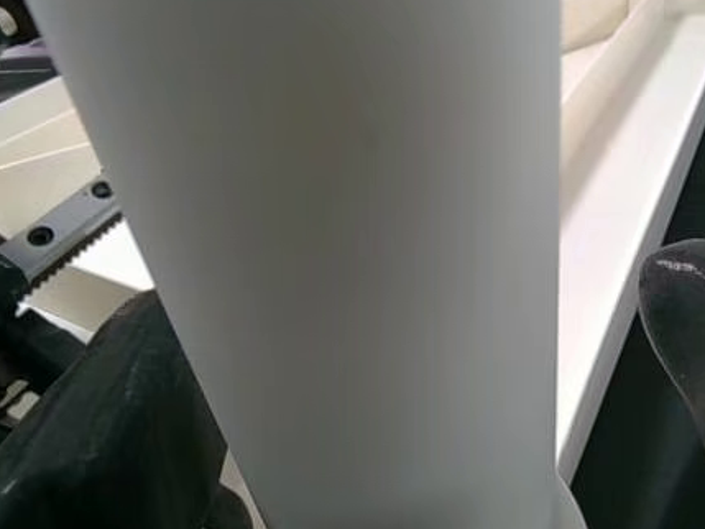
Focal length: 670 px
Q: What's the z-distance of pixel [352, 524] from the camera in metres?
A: About 0.066 m.
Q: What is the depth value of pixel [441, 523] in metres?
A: About 0.065 m.
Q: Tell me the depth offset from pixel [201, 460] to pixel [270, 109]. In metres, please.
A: About -0.026 m.
